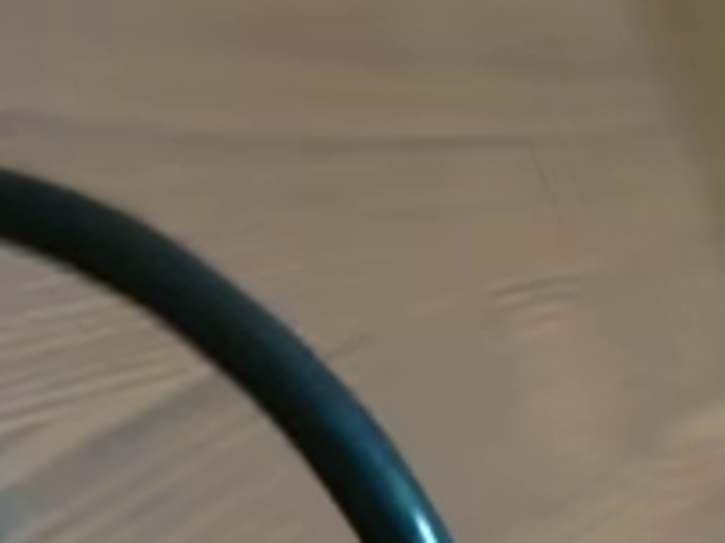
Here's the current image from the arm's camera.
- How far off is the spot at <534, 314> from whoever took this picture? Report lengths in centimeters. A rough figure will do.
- 64 cm.
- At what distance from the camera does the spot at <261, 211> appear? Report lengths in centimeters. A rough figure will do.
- 49 cm.
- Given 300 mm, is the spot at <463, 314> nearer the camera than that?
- No.
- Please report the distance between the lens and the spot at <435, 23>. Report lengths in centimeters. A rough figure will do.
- 66 cm.
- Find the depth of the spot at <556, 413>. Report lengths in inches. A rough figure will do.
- 24 in.
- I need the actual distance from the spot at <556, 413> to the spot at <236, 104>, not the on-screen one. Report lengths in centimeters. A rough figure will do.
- 24 cm.
